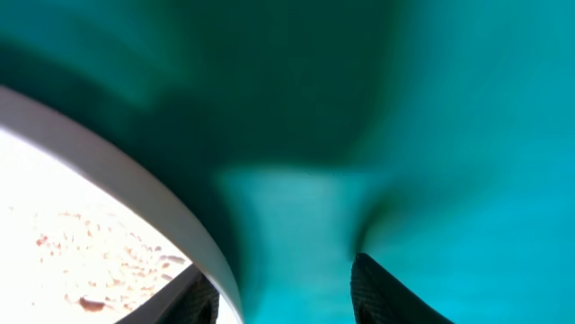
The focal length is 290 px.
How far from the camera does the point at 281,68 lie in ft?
0.23

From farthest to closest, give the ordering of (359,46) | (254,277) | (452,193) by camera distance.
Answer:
(254,277), (452,193), (359,46)

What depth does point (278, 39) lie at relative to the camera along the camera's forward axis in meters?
0.07

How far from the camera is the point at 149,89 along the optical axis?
7.3 centimetres

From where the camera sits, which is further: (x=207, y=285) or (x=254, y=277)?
(x=254, y=277)

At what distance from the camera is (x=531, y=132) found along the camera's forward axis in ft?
0.25

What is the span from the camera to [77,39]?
0.224 feet

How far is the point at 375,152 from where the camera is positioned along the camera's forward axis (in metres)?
0.08

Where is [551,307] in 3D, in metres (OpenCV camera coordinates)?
(0.105, 0.058, 0.114)

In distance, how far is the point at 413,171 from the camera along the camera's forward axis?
83 millimetres

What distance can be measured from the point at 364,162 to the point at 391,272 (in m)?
0.05

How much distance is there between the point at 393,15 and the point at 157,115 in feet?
0.20

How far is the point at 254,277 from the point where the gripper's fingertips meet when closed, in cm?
2.2

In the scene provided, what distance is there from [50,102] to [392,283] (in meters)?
0.10

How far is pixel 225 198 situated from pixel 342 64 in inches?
2.05

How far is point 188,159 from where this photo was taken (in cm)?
8.4

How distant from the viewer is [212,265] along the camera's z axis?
0.266ft

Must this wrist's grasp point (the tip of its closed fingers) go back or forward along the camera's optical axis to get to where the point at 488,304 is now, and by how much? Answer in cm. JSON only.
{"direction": "forward", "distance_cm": 2.0}

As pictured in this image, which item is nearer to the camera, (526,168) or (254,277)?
(526,168)

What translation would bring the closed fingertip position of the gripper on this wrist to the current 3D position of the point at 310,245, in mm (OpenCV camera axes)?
(9, -6, 5)

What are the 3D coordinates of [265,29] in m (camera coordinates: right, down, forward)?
(-0.004, -0.029, 0.064)

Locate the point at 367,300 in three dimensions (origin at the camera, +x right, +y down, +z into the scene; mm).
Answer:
(22, 38, 79)

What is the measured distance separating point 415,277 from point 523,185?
0.157 ft

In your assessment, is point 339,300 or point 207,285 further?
point 339,300

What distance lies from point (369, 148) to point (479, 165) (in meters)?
0.03

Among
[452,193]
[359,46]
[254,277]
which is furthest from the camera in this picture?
[254,277]

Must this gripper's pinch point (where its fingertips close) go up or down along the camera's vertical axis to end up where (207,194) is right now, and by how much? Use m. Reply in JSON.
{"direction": "up", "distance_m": 0.024}
